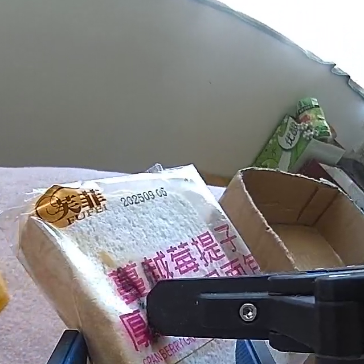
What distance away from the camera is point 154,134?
2.654 ft

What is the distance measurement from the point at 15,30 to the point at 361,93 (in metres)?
0.960

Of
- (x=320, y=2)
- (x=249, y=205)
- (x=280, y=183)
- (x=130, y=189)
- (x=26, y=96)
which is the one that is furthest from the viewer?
(x=320, y=2)

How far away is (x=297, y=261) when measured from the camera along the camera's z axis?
1.095 ft

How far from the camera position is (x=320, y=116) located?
88.1cm

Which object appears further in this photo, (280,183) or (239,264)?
(280,183)

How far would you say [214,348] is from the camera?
114 mm

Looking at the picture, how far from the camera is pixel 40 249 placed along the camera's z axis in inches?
4.27

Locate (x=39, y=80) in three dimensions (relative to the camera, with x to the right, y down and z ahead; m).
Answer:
(-0.262, -0.201, 0.603)

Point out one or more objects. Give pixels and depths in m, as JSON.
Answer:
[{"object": "bread", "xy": [133, 306], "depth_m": 0.108}]

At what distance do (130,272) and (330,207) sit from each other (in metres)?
0.336

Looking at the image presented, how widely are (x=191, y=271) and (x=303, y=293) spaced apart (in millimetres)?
57

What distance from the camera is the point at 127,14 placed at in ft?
1.968

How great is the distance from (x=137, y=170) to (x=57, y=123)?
0.246 meters

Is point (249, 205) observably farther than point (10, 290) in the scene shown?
Yes

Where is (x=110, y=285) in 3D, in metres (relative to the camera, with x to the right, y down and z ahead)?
(-0.023, 0.033, 0.108)

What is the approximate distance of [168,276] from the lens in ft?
0.401

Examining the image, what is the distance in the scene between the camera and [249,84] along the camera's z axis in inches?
32.32
